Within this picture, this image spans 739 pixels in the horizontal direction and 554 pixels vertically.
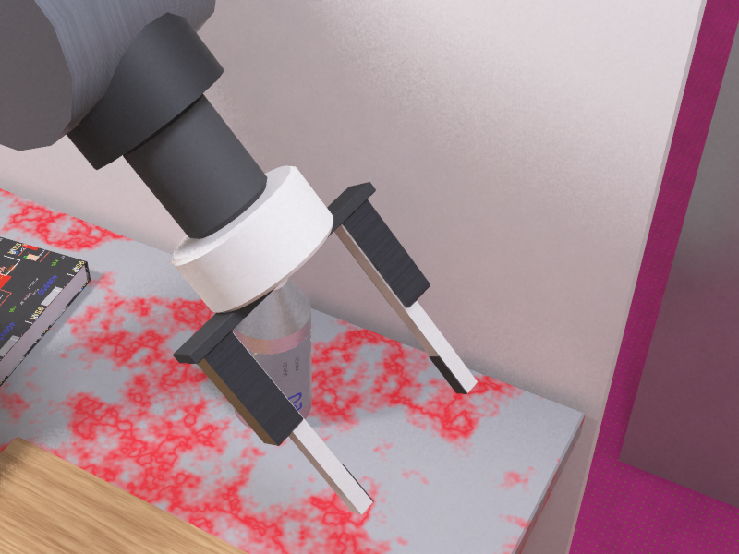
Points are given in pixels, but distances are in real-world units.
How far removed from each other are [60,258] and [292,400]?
278 millimetres

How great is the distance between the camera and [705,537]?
177.7 cm

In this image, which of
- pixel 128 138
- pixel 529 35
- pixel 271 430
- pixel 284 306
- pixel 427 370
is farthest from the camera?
pixel 427 370

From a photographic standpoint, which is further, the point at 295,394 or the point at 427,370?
the point at 427,370

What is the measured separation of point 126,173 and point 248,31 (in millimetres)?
233

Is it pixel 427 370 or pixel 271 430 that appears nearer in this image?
pixel 271 430

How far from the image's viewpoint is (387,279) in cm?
57.7

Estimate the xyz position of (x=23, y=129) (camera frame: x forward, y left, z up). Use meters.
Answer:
(0.487, 0.149, 0.064)

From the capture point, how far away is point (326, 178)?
0.919 m

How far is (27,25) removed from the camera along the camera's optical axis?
44.6 cm

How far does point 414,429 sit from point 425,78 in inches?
11.07

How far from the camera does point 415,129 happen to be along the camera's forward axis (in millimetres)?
845

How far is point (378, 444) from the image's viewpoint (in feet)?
2.930

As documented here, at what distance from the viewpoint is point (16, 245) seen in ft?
3.362

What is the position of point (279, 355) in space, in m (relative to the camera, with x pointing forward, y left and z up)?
(0.842, 0.067, -0.058)

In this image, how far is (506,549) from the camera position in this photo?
822 millimetres

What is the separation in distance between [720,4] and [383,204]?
2.502 m

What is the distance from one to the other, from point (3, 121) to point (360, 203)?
176 millimetres

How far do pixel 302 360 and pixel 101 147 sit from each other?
39.1 cm

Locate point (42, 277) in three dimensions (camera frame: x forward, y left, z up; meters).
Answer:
(0.993, 0.287, 0.000)

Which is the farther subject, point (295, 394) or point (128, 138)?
point (295, 394)

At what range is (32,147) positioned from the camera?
1.611 ft

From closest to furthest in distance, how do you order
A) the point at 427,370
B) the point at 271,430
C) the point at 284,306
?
the point at 271,430, the point at 284,306, the point at 427,370
